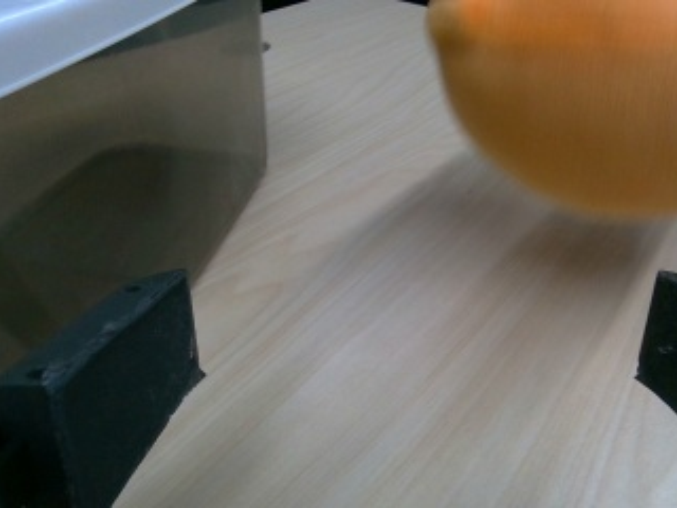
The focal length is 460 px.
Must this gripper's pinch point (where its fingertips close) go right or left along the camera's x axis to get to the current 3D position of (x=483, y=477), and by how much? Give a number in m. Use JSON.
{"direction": "right", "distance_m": 0.031}

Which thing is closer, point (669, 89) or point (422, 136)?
point (669, 89)

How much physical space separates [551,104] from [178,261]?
166mm

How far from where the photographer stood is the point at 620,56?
0.138m

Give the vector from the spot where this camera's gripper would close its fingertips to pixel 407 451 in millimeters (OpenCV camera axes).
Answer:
(6, 63, 50)

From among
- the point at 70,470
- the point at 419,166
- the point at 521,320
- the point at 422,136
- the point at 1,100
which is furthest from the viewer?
the point at 422,136

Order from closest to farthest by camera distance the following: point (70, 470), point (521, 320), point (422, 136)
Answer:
point (70, 470)
point (521, 320)
point (422, 136)

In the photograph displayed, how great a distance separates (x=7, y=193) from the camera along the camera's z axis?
12.4 cm

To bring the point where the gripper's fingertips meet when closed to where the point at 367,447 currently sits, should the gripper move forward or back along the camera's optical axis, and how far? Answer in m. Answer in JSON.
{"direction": "forward", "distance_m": 0.053}

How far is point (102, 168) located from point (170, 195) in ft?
0.138

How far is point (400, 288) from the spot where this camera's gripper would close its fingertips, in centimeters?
11.0

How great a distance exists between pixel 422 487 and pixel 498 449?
3.1 centimetres

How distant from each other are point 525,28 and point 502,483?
0.501 ft

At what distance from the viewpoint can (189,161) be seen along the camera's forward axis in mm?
206

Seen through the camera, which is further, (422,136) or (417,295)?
(422,136)

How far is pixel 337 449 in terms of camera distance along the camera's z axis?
0.543 feet

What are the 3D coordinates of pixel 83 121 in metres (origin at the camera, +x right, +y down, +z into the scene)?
(-0.076, -0.039, 0.143)

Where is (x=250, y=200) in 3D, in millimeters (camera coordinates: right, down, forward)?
(-52, -32, 281)

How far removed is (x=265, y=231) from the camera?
10.14 inches

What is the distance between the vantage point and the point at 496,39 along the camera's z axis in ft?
0.493

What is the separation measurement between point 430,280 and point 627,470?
0.111 metres

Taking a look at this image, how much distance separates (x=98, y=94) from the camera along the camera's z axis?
146mm

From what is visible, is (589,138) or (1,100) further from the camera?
(589,138)

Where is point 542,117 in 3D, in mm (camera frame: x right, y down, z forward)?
(72, -48, 157)

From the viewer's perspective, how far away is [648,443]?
15.8 centimetres

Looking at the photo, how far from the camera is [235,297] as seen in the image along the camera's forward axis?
22.3 centimetres

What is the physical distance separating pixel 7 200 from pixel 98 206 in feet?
0.108
